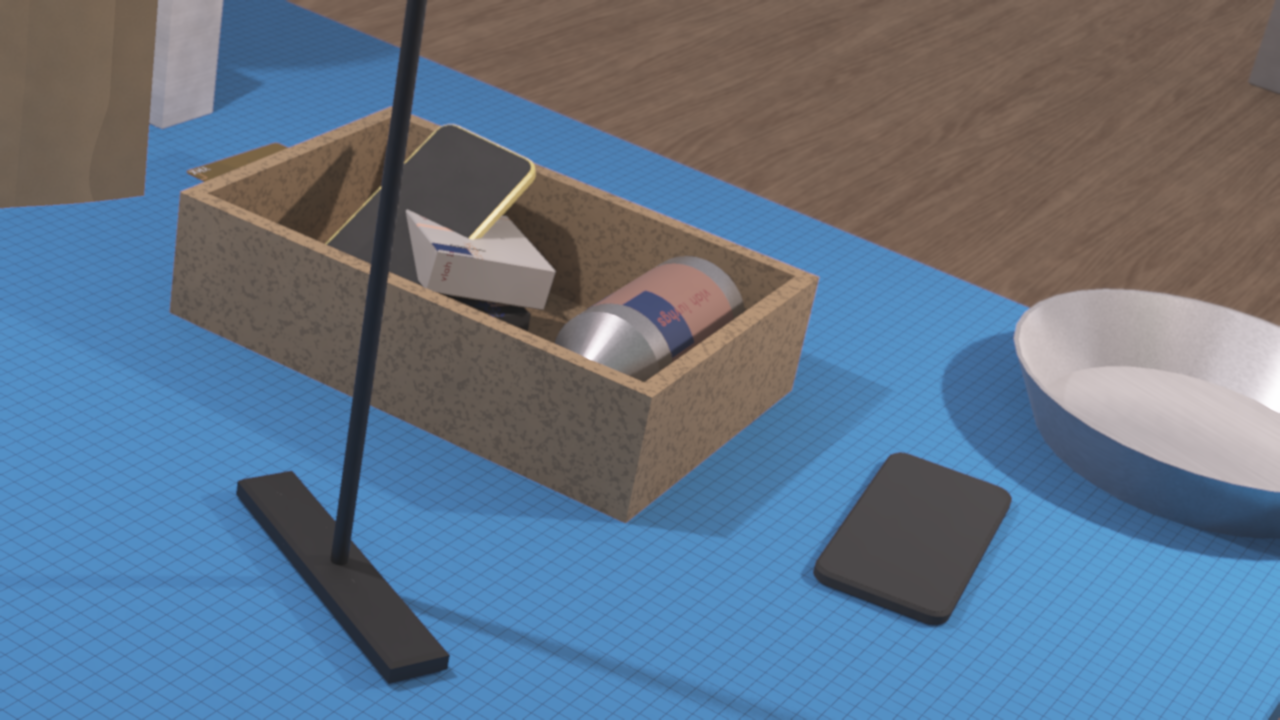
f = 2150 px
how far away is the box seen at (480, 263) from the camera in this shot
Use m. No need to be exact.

1.2

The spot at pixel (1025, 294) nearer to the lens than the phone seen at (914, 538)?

Nope.

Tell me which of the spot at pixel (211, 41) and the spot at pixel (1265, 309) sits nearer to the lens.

spot at pixel (211, 41)

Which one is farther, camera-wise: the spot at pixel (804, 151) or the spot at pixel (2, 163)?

spot at pixel (804, 151)

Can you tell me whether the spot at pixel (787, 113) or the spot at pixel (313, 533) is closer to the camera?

spot at pixel (313, 533)

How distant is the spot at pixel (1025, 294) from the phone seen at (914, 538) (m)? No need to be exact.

2.0

